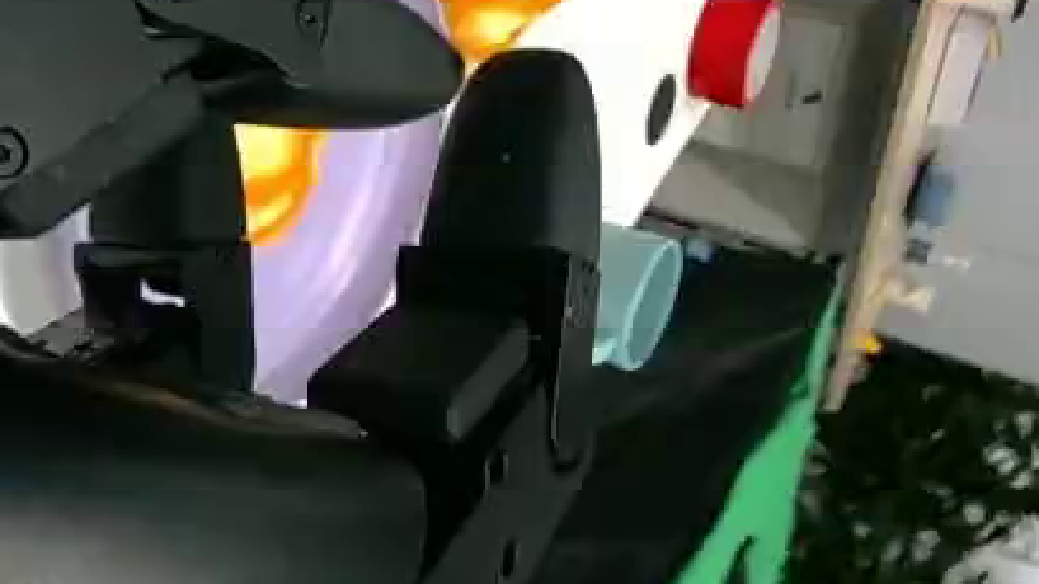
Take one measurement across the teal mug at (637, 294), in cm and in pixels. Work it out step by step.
Real span ≈ 8.0 cm
Opposite edges: (633, 370), (642, 231)
Span in pixels = √((642 - 633)² + (370 - 231)²) = 139 px
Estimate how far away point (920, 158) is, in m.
2.142
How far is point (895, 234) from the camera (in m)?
2.199
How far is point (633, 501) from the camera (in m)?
0.988
